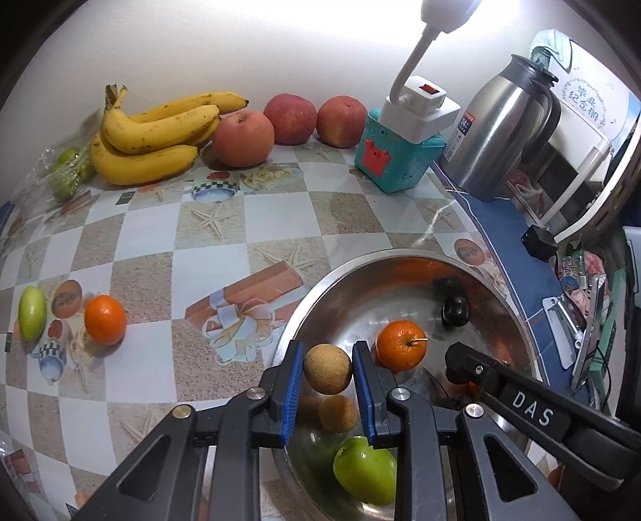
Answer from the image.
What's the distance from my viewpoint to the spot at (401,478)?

Depth: 4.9 cm.

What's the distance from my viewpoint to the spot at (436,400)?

Depth: 16.7 cm.

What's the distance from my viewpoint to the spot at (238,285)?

Depth: 18.3 cm.

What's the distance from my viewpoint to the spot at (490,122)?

Depth: 25.1 cm.

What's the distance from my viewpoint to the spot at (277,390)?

Depth: 8.2 cm.

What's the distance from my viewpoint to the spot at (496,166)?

Depth: 29.4 cm.

